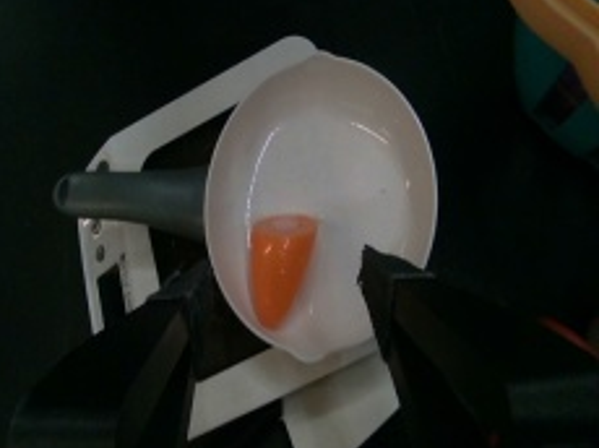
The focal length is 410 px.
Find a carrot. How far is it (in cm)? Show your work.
Position in the image: (279, 246)
Edge pixels: (251, 270), (306, 270)
Span in the image = 306 - 251 = 55 px
Actual span: about 2.7 cm
Depth = focal length * actual span / span in the image = 410 * 2.7 / 55 = 20.1 cm
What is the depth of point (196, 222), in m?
0.226
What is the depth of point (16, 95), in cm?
32.8
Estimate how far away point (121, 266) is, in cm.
25.8
